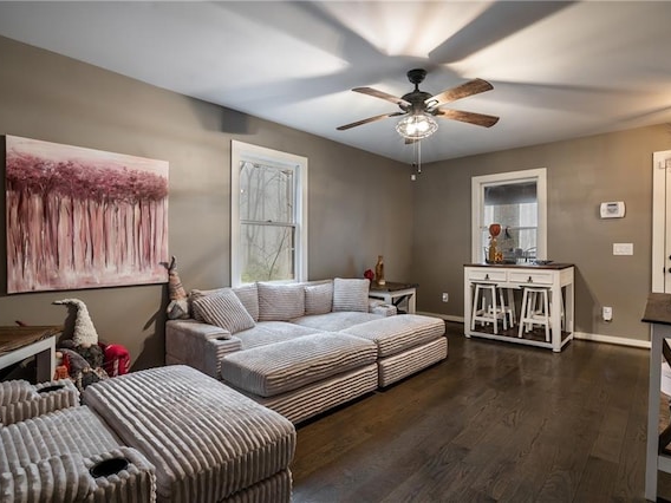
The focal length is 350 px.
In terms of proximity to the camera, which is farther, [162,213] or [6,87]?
[162,213]

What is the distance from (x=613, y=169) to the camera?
4.12 meters

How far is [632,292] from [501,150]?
7.89 ft

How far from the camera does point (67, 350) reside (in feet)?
8.02

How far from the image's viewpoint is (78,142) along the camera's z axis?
2634mm

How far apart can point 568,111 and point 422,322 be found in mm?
2607

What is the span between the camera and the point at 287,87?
3.04 m

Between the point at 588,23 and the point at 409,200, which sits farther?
the point at 409,200

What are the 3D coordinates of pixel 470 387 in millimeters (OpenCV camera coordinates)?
(1138, 1146, 2909)

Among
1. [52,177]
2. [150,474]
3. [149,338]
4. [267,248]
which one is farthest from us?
[267,248]

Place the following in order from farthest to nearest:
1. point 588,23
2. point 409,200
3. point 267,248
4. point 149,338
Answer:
point 409,200, point 267,248, point 149,338, point 588,23

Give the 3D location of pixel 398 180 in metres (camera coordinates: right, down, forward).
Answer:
(1.04, -1.17, 5.69)

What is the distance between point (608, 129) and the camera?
4.01 m

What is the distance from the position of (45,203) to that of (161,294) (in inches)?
41.8

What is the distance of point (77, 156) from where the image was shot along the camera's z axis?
2.62m

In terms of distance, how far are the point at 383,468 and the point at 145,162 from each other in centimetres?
287

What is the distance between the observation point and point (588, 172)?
428cm

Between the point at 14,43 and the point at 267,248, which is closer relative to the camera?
the point at 14,43

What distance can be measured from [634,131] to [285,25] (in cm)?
419

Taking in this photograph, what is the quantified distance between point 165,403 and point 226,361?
820 millimetres

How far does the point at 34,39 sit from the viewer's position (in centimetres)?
236

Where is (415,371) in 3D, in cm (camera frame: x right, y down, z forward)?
(73, 110, 318)

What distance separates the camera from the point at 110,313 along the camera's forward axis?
2802mm
